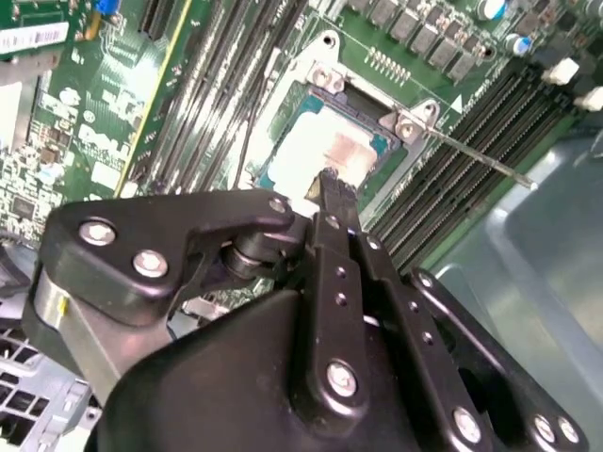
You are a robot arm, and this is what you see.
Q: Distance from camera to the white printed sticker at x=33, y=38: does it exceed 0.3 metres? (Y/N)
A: N
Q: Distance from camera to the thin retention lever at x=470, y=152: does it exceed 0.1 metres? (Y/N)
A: Y
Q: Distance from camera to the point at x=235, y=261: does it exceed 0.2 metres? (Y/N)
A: N
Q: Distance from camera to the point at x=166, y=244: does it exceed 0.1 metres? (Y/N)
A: N
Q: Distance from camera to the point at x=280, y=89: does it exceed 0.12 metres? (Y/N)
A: Y
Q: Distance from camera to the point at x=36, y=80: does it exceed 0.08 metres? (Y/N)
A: Y
